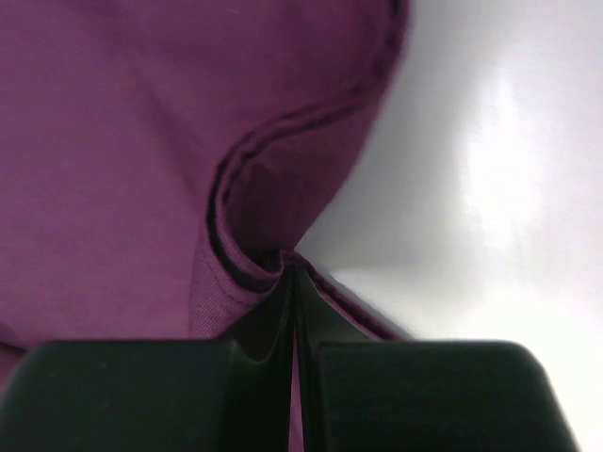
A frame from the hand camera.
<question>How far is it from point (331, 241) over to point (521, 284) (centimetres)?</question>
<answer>That's roughly 6.8 cm.</answer>
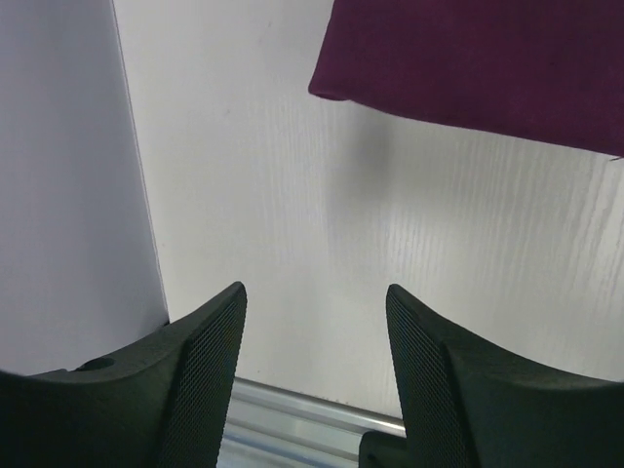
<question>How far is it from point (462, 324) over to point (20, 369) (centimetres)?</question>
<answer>That's roughly 28.5 cm.</answer>
